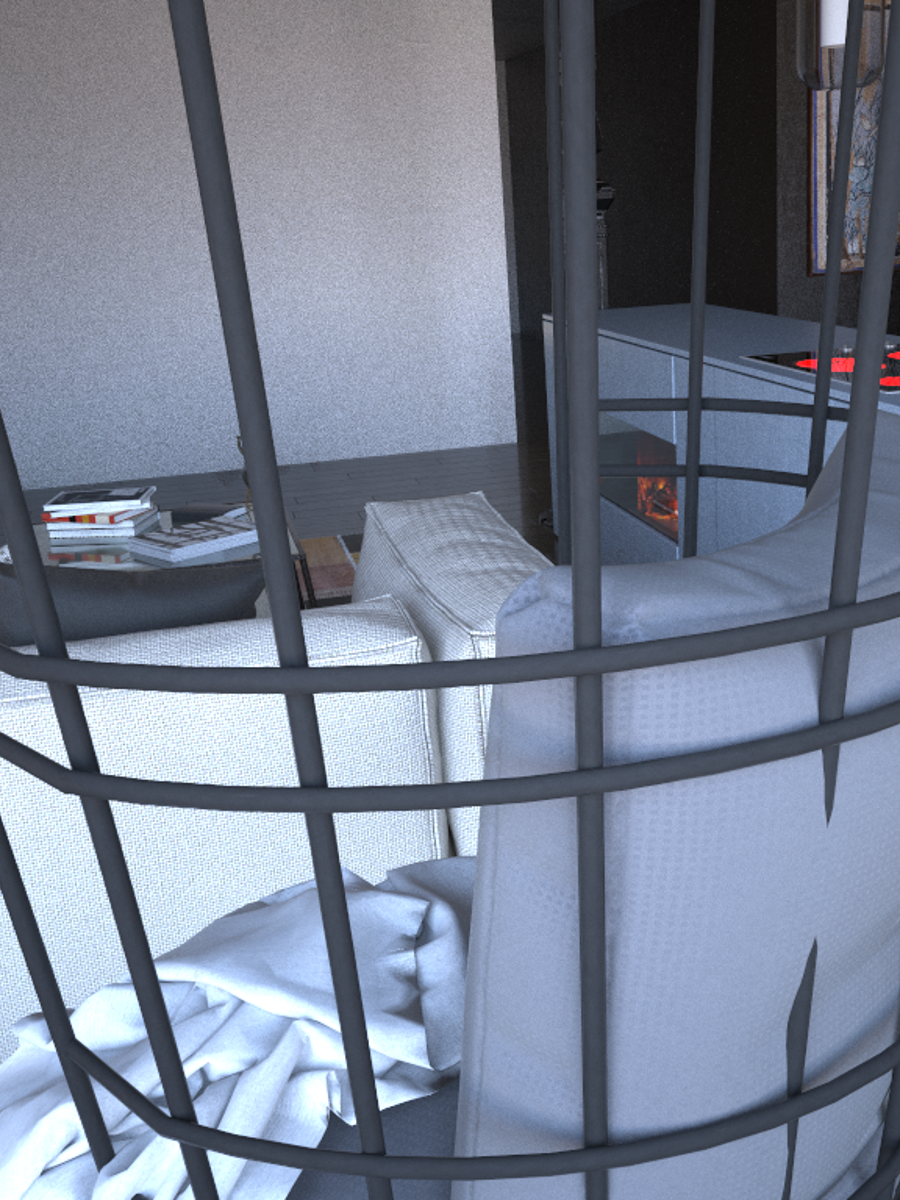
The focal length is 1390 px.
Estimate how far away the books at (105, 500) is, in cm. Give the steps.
Edges: (43, 505), (151, 498)
Physical size: about 30.8 cm
Size in pixels = sqrt((151 - 43)^2 + (505 - 498)^2) = 108 px
Distance = focal length * physical size / size in pixels = 1390 * 30.8 / 108 = 396.4 cm
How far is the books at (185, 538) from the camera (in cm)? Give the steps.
Edges: (132, 556), (255, 526)
Physical size: about 33.9 cm
Size in pixels = sqrt((255 - 132)^2 + (556 - 526)^2) = 127 px
Distance = focal length * physical size / size in pixels = 1390 * 33.9 / 127 = 371.0 cm
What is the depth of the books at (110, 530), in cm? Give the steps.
Edges: (48, 535), (160, 520)
Physical size: about 32.0 cm
Size in pixels = sqrt((160 - 48)^2 + (535 - 520)^2) = 113 px
Distance = focal length * physical size / size in pixels = 1390 * 32.0 / 113 = 393.6 cm
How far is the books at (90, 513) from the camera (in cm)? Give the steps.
Edges: (42, 511), (154, 509)
Physical size: about 31.7 cm
Size in pixels = sqrt((154 - 42)^2 + (511 - 509)^2) = 112 px
Distance = focal length * physical size / size in pixels = 1390 * 31.7 / 112 = 393.4 cm
